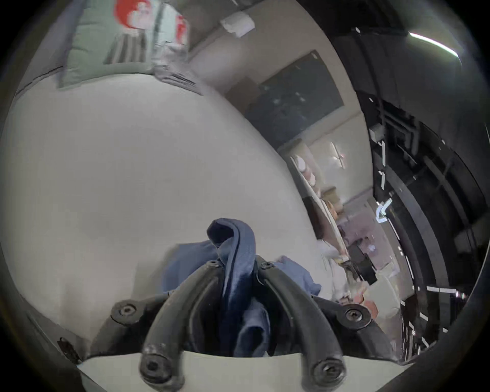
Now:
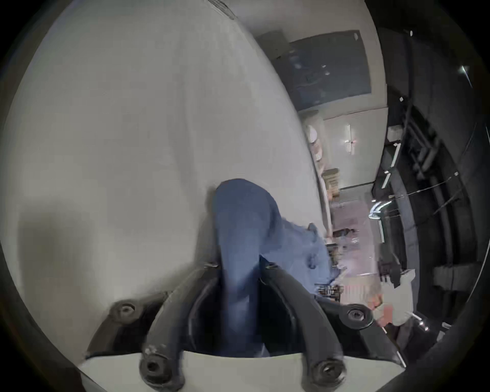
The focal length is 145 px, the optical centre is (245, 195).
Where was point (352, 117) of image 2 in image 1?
[333, 133]
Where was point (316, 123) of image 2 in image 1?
[302, 151]
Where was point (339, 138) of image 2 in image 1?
[328, 158]
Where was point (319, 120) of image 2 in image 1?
[304, 147]
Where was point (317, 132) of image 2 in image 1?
[305, 159]
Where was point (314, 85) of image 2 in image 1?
[290, 116]
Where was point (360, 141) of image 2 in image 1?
[347, 153]
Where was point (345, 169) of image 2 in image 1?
[341, 184]
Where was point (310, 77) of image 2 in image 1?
[286, 110]
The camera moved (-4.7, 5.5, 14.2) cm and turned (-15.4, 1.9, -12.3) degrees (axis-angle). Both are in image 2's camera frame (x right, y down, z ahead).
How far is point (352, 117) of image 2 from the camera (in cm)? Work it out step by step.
Match in image 1: (333, 133)
Lens distortion: too large to triangulate
Estimated depth ≈ 243.0 cm
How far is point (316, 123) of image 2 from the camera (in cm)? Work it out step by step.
Match in image 1: (302, 151)
Lens distortion: too large to triangulate
Estimated depth ≈ 262.9 cm
